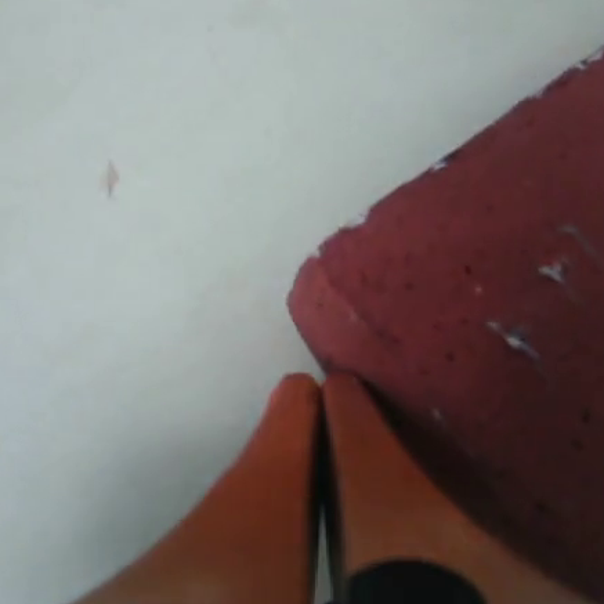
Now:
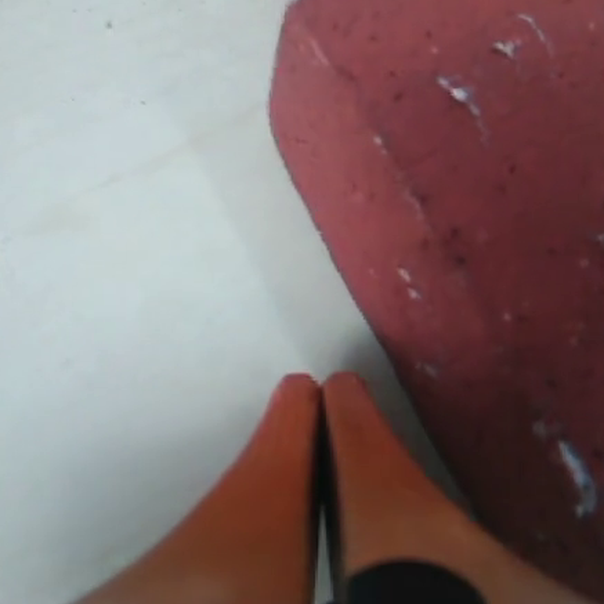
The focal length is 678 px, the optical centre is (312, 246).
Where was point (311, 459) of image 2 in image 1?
on the gripper
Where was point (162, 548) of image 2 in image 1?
on the gripper
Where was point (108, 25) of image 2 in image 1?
out of view
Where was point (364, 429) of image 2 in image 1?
on the gripper
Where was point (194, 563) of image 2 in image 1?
on the gripper
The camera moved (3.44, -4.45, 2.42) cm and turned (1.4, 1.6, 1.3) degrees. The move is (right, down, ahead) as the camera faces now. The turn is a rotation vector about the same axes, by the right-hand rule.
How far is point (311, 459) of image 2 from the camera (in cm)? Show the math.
Match in image 1: it moves with the camera, so can't triangulate
Depth ≈ 8.9 cm
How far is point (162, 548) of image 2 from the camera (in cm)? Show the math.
Match in image 1: it moves with the camera, so can't triangulate
Depth ≈ 6.8 cm
